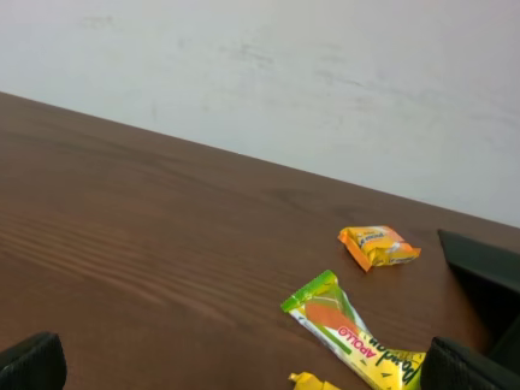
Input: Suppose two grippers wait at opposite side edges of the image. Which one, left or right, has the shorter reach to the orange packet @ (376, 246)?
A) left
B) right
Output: B)
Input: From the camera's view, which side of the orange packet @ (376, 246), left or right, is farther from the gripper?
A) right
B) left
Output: A)
